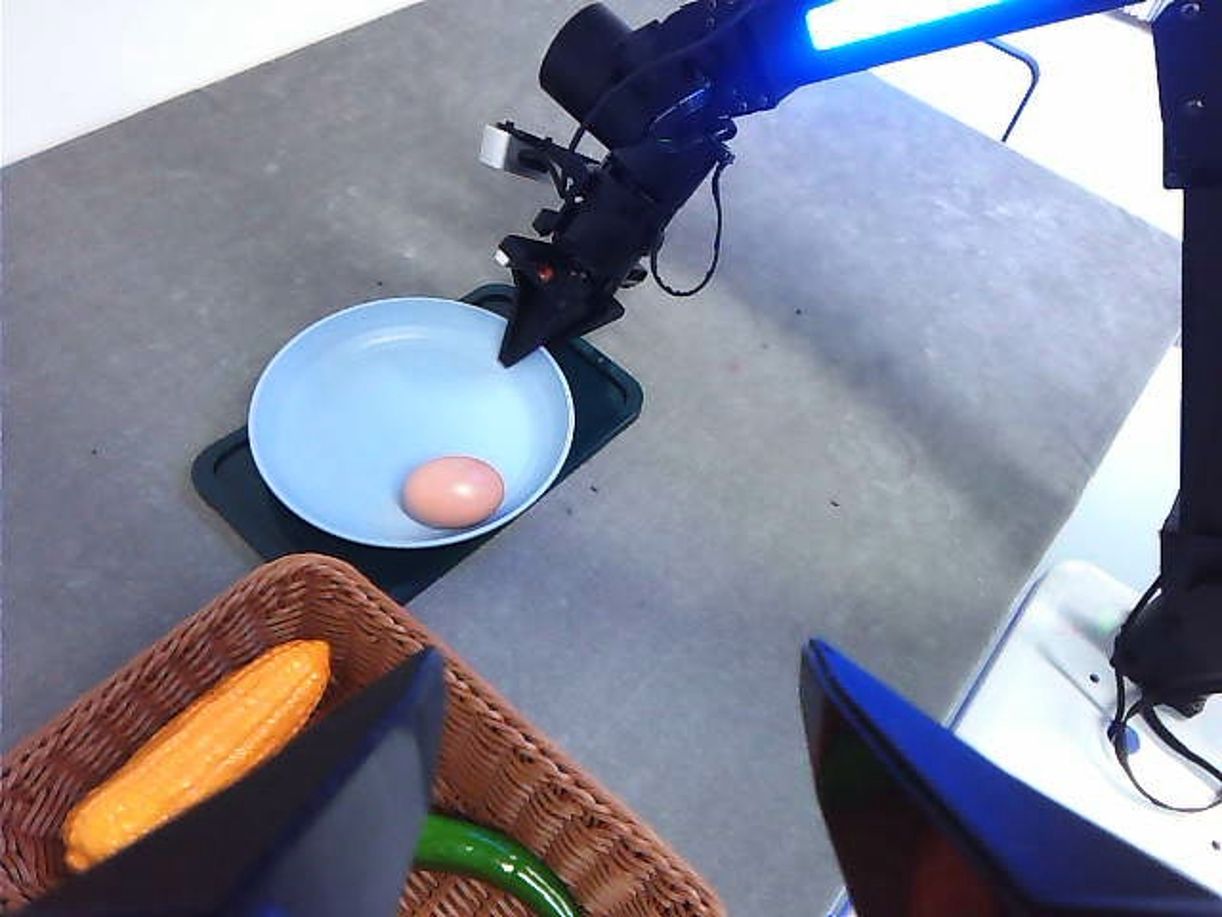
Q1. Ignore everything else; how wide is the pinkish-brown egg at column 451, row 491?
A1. about 6.0 cm

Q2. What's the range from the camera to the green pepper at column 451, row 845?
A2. about 40.3 cm

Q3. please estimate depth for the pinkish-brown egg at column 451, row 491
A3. about 51.7 cm

